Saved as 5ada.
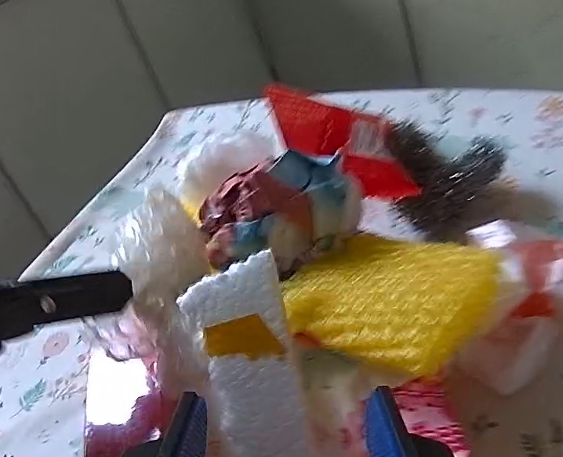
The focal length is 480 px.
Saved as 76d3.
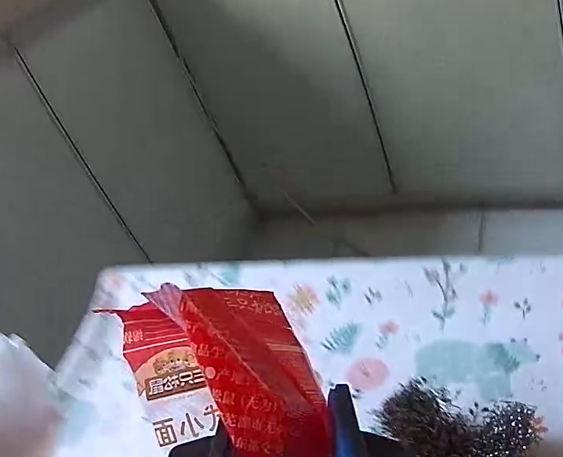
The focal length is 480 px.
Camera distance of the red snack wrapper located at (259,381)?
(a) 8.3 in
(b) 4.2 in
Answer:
(b)
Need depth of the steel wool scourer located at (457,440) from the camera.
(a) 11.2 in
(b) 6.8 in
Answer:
(b)
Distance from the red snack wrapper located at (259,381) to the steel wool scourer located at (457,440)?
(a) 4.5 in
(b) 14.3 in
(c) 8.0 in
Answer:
(a)
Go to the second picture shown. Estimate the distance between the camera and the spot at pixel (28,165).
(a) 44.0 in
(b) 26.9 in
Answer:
(b)
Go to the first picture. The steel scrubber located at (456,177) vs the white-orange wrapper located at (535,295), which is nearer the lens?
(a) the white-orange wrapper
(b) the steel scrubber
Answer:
(a)
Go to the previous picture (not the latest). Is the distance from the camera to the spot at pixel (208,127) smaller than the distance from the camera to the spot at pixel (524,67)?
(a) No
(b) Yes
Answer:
(b)
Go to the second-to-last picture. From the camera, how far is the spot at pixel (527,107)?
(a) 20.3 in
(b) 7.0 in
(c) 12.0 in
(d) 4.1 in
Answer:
(c)
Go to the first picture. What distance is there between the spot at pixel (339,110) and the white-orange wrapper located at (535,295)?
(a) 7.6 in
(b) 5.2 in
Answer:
(b)
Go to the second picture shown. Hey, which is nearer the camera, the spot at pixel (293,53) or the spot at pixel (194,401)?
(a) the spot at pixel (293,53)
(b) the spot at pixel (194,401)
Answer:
(b)
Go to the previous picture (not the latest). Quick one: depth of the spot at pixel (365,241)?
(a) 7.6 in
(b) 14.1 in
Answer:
(a)
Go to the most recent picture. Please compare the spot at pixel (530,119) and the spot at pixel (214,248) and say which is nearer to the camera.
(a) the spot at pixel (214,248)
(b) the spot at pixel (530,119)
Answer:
(b)
